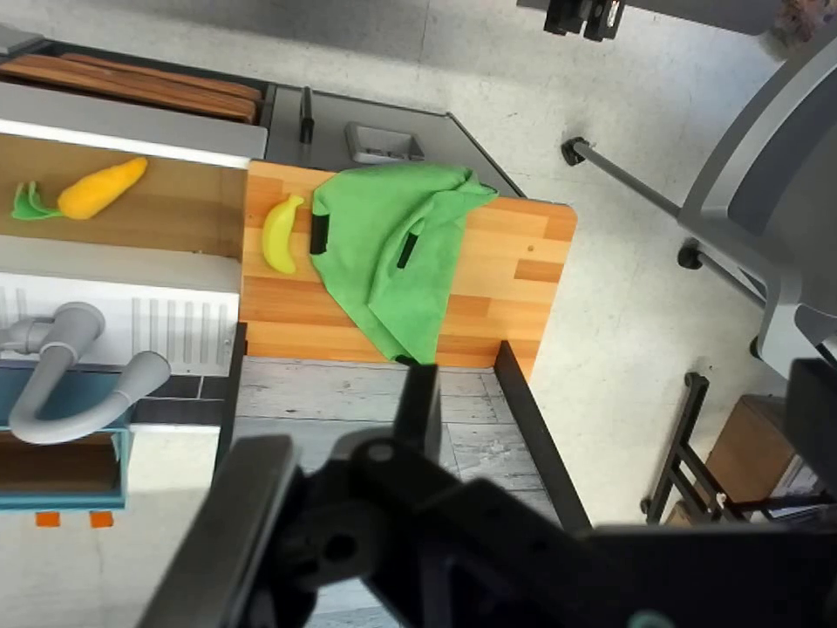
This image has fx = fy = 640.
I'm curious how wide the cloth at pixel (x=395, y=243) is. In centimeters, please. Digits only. 16.9
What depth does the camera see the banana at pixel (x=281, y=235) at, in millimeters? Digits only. 706
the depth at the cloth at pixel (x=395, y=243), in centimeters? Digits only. 70.5
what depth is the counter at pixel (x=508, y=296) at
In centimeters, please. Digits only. 79.9
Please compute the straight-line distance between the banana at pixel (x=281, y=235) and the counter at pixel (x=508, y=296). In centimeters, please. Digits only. 27.5
